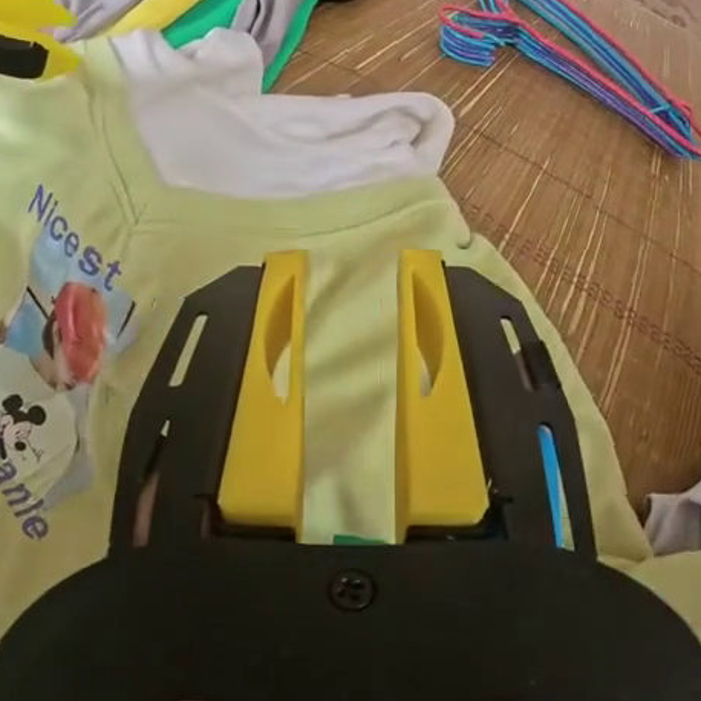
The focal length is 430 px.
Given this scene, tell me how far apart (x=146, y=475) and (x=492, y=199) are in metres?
0.34

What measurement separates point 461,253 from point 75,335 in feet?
0.89

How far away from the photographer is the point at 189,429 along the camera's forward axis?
7.3 centimetres

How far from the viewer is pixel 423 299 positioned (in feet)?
0.32

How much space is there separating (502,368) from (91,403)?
0.26 meters

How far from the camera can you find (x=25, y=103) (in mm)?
261

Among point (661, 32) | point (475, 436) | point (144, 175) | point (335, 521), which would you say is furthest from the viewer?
point (661, 32)

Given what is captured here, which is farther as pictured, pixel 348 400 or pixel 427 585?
pixel 348 400

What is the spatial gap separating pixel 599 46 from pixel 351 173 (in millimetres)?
483

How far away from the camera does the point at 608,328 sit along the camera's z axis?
29.9 centimetres

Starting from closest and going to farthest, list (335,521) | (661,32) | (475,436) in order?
1. (475,436)
2. (335,521)
3. (661,32)

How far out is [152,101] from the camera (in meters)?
0.26

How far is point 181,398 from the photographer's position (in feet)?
0.25

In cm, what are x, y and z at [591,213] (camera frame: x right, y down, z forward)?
(22.5, -11.8, 34.4)

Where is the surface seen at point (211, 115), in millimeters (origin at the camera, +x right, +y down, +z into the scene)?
(-104, -169, 272)

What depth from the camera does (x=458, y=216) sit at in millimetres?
271

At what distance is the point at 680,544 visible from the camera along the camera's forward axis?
0.20 m

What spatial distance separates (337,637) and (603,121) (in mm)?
558

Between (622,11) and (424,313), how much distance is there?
984mm

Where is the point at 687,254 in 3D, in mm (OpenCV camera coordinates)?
(337, -77, 340)

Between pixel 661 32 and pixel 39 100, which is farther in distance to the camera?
pixel 661 32

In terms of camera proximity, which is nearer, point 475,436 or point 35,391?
point 475,436

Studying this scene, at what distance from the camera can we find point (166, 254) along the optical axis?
26.2 cm
